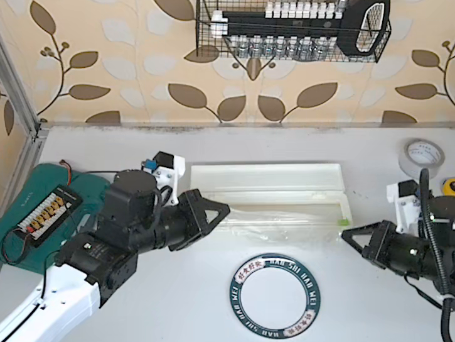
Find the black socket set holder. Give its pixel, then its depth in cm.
(356, 26), 85.8 cm
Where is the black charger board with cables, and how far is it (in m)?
(39, 223), 0.962 m
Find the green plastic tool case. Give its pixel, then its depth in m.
(3, 242), 0.937 m
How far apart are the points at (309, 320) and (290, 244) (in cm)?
17.5
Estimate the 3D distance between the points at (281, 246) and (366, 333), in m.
0.25
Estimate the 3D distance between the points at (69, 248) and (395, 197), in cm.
50.1
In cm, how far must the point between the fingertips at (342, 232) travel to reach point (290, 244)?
9.3
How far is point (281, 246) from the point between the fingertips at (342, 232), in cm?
10.9
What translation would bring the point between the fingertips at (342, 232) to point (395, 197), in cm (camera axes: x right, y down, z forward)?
7.0, -6.5, -5.4
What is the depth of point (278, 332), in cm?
86.8
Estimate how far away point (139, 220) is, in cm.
60.6
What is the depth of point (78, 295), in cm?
52.0
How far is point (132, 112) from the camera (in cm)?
124.0
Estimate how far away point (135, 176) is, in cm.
60.4
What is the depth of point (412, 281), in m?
0.69
